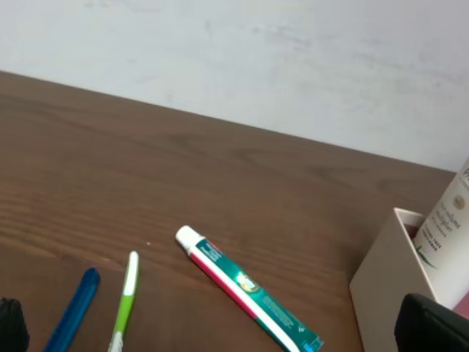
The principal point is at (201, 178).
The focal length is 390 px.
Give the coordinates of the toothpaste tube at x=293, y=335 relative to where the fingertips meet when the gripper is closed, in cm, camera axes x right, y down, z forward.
[6.8, 8.2, 19.1]

